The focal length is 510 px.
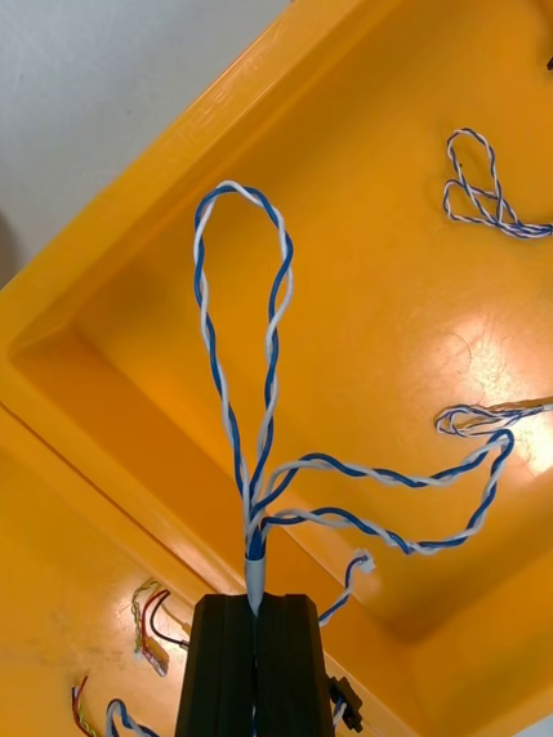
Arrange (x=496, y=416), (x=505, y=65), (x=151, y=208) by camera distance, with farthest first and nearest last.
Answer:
(x=496, y=416) → (x=505, y=65) → (x=151, y=208)

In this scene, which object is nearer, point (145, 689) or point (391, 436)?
point (391, 436)

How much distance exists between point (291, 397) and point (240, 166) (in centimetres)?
12.2

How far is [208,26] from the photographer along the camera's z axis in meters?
0.226

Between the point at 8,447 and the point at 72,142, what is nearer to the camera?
the point at 8,447

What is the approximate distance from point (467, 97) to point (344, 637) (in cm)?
28.5

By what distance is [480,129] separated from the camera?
9.61 inches

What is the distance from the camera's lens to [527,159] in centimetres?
24.9

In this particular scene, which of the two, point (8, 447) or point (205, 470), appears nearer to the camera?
point (8, 447)

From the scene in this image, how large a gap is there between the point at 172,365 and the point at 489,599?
0.249 metres

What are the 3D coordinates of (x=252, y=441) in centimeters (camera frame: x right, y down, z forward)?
(-1.4, 4.1, 28.8)

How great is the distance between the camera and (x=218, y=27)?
8.92 inches

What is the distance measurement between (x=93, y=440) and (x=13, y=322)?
5.8cm

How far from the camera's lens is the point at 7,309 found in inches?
7.61

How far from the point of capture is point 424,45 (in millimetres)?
232

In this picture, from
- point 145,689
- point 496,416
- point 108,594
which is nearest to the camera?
point 496,416

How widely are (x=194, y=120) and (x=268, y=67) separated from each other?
0.104ft

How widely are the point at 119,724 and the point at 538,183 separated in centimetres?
42.2

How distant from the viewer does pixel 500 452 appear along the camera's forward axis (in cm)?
29.6

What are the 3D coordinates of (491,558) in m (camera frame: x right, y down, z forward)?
(0.135, 0.119, 0.324)

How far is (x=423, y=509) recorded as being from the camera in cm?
30.9

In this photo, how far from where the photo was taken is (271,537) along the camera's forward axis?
11.44 inches

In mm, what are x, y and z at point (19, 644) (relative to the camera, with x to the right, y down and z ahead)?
(-166, 179, 321)
